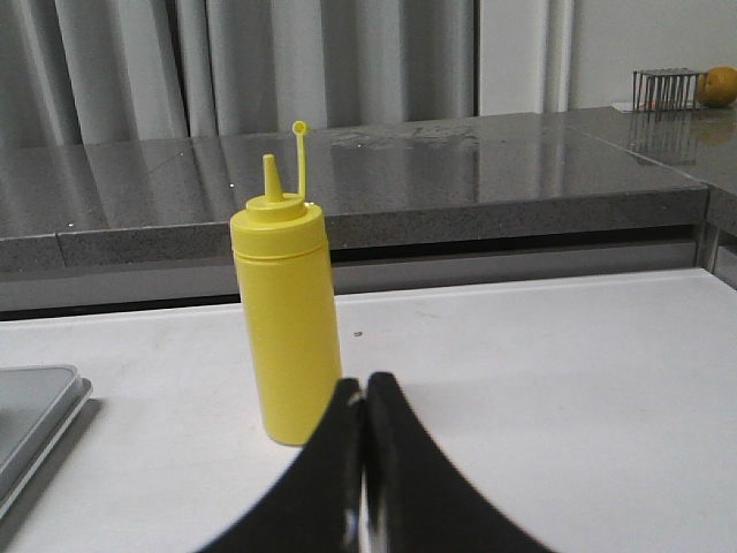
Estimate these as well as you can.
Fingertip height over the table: 18 cm
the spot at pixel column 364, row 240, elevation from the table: 6 cm
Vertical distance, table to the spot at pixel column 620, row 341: 0 cm
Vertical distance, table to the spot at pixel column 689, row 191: 8 cm
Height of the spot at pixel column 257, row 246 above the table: 15 cm
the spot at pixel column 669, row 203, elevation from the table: 7 cm
